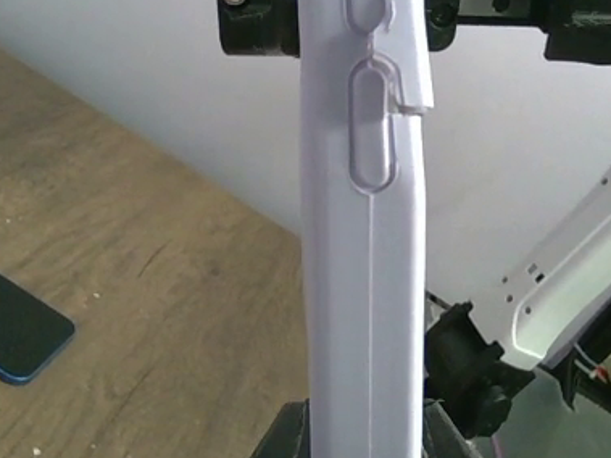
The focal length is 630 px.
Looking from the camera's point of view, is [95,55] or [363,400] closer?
[363,400]

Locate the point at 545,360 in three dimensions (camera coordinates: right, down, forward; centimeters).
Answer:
(34.3, 18.8, 88.2)

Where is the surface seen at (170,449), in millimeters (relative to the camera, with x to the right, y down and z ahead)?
(-95, 155, 457)

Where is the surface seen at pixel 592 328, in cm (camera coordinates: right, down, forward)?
(39.3, 13.6, 83.8)

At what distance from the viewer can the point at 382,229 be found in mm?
60

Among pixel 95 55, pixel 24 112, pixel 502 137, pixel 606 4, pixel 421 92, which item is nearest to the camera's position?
pixel 421 92

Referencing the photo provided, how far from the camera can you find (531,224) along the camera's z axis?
31.67 inches

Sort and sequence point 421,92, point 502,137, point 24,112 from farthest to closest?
point 502,137 → point 24,112 → point 421,92

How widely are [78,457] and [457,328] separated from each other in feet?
0.98

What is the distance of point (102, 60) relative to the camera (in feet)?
2.68

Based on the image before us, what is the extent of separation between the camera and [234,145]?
830mm

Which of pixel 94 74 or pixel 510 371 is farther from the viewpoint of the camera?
pixel 94 74

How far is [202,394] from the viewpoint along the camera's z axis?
515 millimetres

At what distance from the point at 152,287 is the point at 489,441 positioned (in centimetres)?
38.3

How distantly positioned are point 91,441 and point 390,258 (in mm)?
422

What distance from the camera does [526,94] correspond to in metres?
0.74

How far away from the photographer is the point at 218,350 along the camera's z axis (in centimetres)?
56.3

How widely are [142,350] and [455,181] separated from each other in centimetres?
45.5

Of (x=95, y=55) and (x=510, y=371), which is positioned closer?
(x=510, y=371)

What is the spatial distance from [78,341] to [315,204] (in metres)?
0.47

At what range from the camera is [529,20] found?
200mm

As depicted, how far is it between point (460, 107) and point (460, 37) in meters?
0.08

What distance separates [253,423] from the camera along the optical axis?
1.698ft
